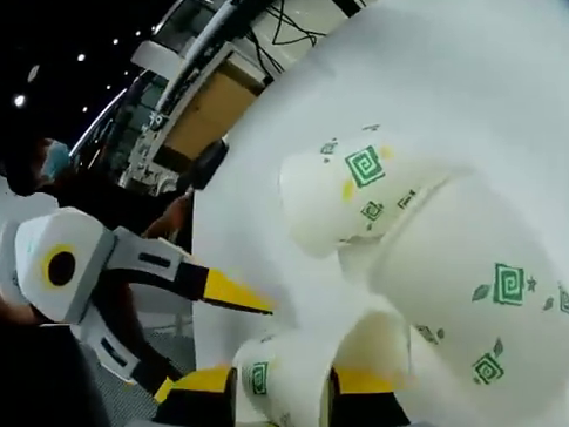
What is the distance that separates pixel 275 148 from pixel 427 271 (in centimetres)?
25.0

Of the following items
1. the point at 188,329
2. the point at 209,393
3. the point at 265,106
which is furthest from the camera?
the point at 265,106

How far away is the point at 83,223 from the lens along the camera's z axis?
0.119 m

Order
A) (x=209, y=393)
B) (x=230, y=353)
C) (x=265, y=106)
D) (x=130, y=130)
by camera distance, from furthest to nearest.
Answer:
(x=130, y=130) > (x=265, y=106) > (x=230, y=353) > (x=209, y=393)

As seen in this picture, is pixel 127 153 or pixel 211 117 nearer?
pixel 211 117

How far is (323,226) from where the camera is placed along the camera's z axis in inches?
5.16

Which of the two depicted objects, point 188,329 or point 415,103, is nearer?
point 415,103

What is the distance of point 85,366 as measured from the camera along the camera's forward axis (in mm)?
209

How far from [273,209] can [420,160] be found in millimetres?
167

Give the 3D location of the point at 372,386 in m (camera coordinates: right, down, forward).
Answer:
(0.035, 0.066, 0.074)

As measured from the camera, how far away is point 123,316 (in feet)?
0.502

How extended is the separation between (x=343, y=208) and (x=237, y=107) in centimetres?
179.0

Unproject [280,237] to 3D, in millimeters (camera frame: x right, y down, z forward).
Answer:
(-3, 22, 225)

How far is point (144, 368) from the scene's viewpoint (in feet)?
0.406

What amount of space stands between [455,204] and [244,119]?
1.336ft

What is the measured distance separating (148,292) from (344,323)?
0.915 feet

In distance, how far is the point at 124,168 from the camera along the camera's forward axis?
15.832ft

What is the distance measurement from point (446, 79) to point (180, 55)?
19.758 ft

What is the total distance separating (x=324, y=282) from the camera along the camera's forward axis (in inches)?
6.79

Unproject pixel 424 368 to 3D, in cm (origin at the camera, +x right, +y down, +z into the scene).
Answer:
(7.8, 8.1, 9.9)

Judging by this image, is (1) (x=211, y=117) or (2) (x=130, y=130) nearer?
(1) (x=211, y=117)

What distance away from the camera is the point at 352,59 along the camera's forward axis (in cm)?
26.2

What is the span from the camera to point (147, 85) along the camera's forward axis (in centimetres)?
455.7
